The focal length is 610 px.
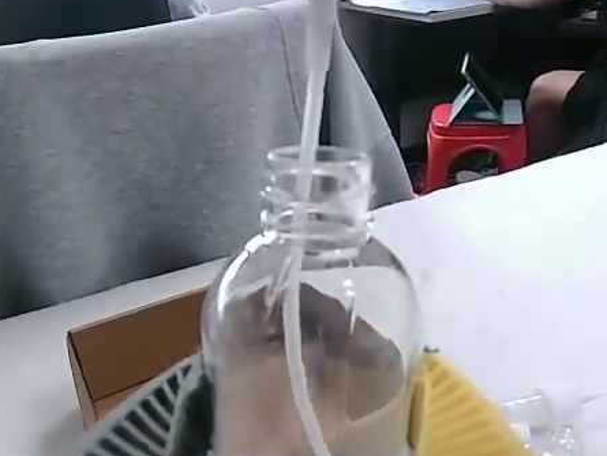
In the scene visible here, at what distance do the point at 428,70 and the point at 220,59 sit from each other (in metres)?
1.353

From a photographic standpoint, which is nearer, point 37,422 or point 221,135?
point 37,422

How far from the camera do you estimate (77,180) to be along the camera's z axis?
0.449m

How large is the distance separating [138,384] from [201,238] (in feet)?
0.552

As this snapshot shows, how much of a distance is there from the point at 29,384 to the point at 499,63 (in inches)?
64.07

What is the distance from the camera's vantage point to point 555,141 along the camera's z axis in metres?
1.324

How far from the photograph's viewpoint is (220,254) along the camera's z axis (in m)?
0.522

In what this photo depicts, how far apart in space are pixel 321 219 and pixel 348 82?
46.5cm

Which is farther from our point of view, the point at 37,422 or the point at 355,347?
the point at 37,422

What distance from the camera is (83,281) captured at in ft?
1.564

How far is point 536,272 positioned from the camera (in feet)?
1.466

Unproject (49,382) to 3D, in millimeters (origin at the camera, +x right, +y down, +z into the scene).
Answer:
(-164, 100, 391)

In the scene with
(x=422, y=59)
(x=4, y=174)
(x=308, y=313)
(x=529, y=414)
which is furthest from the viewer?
(x=422, y=59)

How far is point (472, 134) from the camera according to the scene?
1400 millimetres

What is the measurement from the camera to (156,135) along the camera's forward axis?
0.463m

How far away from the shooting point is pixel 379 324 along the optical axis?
0.343ft

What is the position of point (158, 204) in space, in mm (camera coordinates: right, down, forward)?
(-115, -19, 484)

